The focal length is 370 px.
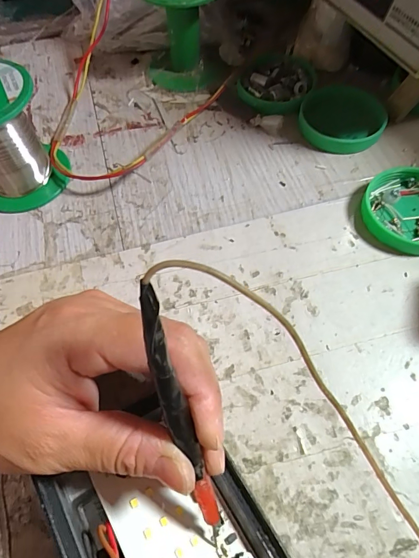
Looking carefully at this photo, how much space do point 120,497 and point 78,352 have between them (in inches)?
2.98

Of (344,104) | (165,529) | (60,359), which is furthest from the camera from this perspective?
(344,104)

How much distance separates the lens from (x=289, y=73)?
315mm

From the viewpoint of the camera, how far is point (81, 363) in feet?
0.431

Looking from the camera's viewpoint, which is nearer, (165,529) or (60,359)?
(60,359)

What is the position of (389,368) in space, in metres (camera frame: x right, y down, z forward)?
(0.099, 0.049, 0.201)

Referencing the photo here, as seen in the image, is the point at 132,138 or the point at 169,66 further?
the point at 169,66

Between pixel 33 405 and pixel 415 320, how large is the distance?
20.2 centimetres

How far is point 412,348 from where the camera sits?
20.6 cm

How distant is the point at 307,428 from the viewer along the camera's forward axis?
18.7cm

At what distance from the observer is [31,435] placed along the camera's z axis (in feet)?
0.426

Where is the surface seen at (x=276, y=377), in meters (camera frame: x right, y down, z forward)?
(0.037, 0.054, 0.200)

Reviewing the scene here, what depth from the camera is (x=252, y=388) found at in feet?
0.650

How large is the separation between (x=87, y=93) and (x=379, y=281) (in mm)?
291

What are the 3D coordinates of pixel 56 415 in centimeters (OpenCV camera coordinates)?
(-5.6, 5.0, 13.3)

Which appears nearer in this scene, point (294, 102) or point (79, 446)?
point (79, 446)

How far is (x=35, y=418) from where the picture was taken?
0.429 ft

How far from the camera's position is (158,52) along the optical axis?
0.350 meters

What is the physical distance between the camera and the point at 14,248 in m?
0.246

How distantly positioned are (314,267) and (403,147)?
0.444 feet

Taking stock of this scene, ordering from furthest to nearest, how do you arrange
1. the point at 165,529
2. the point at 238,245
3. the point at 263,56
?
the point at 263,56 > the point at 238,245 > the point at 165,529

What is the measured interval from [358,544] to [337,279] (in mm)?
135

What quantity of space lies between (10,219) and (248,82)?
220 millimetres
